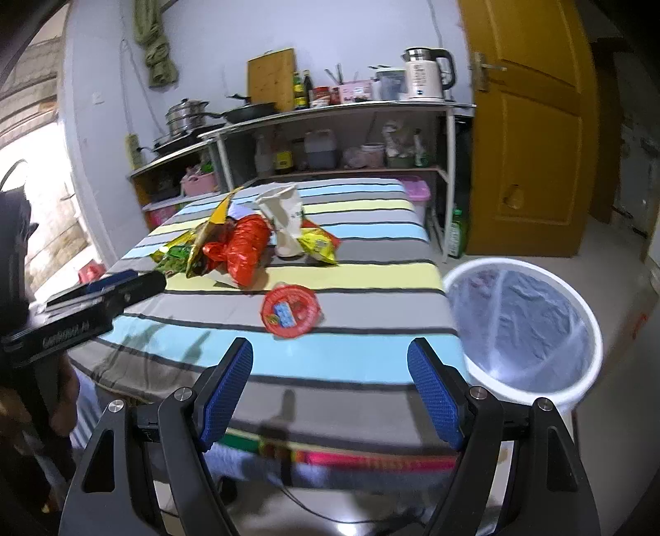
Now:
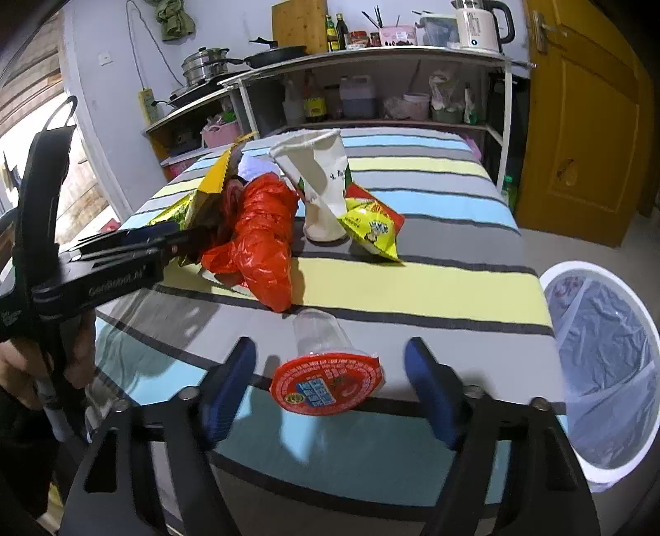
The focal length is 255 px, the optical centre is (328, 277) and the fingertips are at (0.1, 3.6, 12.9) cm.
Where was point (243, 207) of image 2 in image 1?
[237, 235]
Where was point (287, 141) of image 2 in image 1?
[263, 194]
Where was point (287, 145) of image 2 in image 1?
[263, 197]
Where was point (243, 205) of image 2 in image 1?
[238, 234]
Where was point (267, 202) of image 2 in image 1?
[252, 231]
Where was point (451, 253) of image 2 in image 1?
[371, 257]
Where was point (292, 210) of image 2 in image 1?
[266, 238]
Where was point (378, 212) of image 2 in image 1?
[321, 234]
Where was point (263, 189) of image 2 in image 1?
[250, 223]
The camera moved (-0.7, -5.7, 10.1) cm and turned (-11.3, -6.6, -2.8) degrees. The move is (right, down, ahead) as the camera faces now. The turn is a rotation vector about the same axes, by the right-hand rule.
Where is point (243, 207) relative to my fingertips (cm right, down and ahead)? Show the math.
Match in image 1: (237, 235)
Lens distortion: too large to triangulate
Depth ≈ 17.0 cm
Right of the camera ≈ -6.0 cm
Down from the camera ≈ -5.0 cm
From the fingertips = (right, down, depth) - fingertips = (-6.0, -5.0, 17.0) - (0.1, 3.6, 12.9) = (-6.1, -8.6, 4.1) cm
Would the fingertips close on that exact spot? no
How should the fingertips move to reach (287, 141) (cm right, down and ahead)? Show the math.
Match in image 1: (263, 194)
Lens distortion: too large to triangulate
Depth ≈ 16.6 cm
Right of the camera ≈ -3.0 cm
Down from the camera ≈ -10.0 cm
From the fingertips = (right, down, depth) - fingertips = (-3.0, -10.0, 16.6) - (0.1, 3.6, 12.9) = (-3.1, -13.6, 3.7) cm
Would the fingertips close on that exact spot? no
